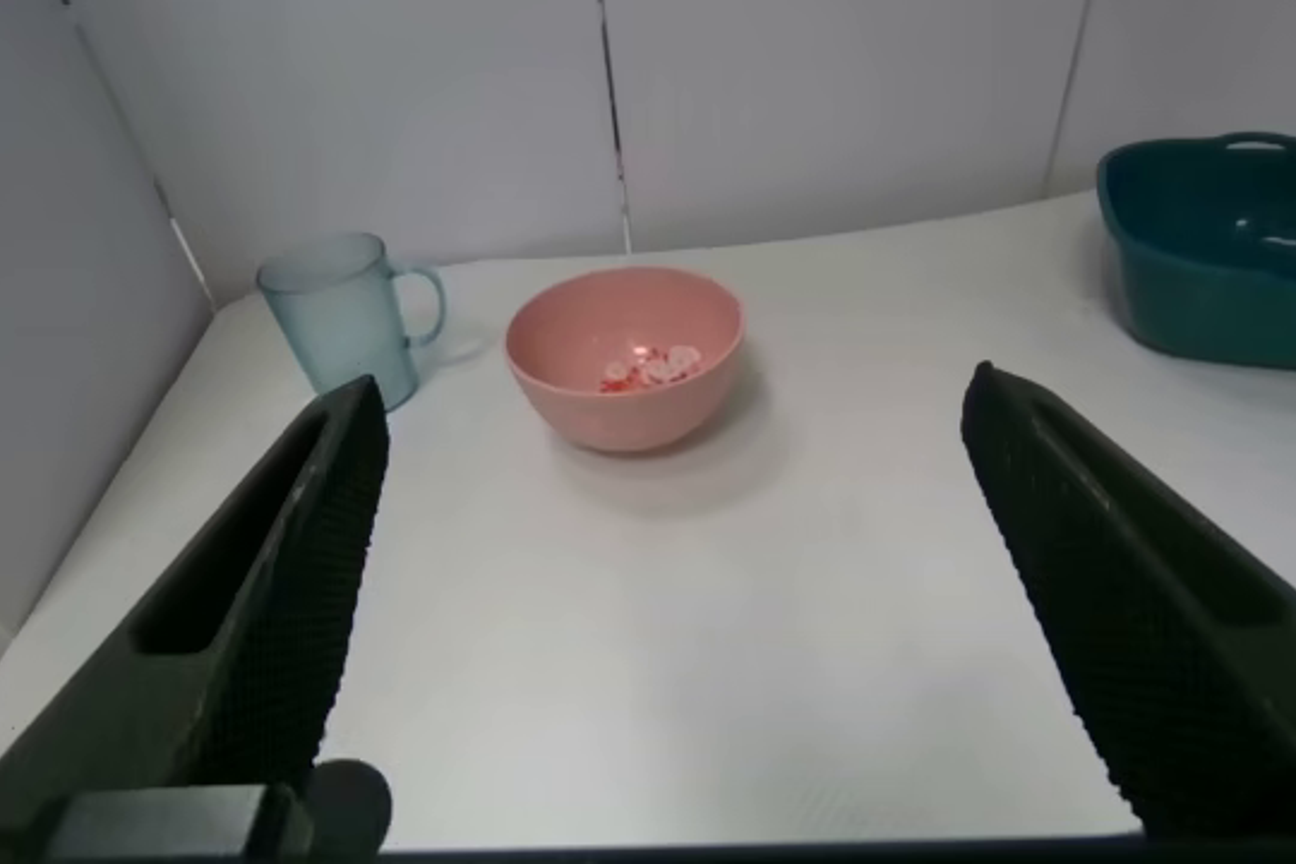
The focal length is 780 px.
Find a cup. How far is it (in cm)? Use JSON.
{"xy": [318, 296], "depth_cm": 47.6}
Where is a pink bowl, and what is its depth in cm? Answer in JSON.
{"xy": [615, 313], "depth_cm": 53.5}
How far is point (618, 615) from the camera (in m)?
0.389
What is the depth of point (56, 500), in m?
0.478
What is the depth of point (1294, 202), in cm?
54.9
